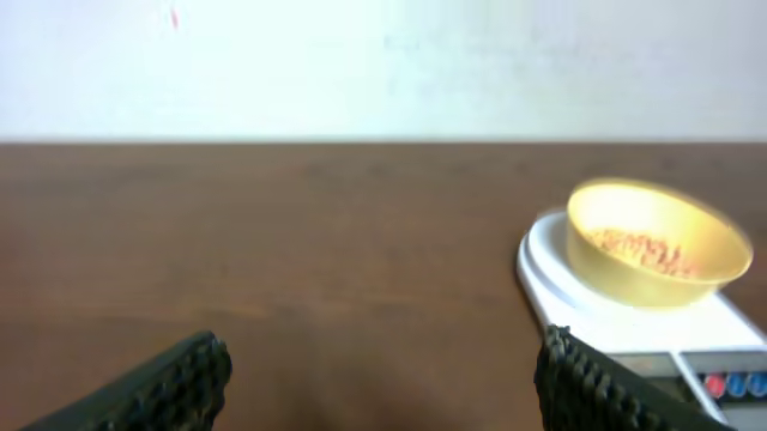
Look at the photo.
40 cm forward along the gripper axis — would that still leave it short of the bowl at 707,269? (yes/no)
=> No.
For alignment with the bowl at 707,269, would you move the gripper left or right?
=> Right.
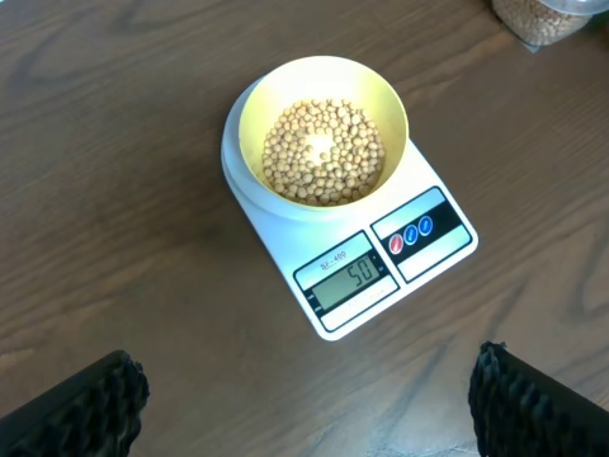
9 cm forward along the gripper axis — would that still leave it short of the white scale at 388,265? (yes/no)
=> Yes.
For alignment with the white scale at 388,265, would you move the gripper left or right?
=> Right.
